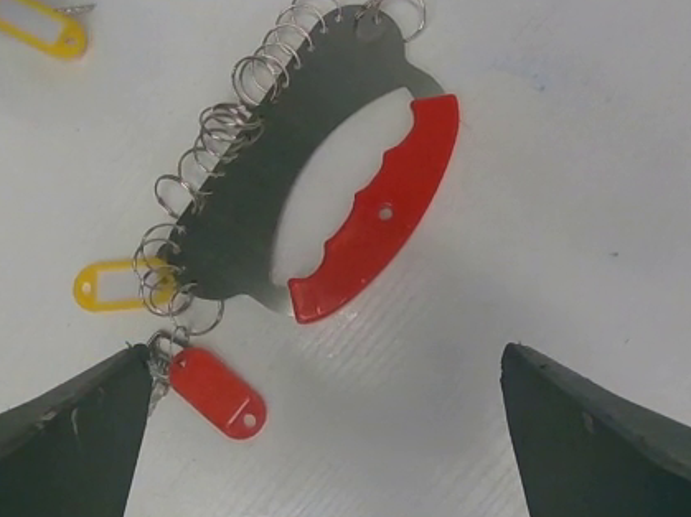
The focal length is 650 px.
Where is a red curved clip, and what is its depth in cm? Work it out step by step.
Pixel: (391, 204)
Opposite edges: (306, 322), (456, 102)
Apparent size = sqrt((456 - 306)^2 + (322 - 102)^2) = 266 px
True size: about 11.5 cm
Depth = focal length * true size / apparent size = 650 * 11.5 / 266 = 28.1 cm
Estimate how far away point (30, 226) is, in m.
0.299
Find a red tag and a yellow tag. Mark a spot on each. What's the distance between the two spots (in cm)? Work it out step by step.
Red tag: at (202, 377), depth: about 27.9 cm
Yellow tag: at (7, 10), depth: about 31.2 cm
Gap across the image: about 20.3 cm
Depth gap = 31.2 - 27.9 = 3.3 cm
Straight-line distance = sqrt(gap across the image^2 + depth gap^2) = sqrt(20.3^2 + 3.3^2) = 20.6 cm
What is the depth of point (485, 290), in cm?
27.0
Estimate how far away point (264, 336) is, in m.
0.280
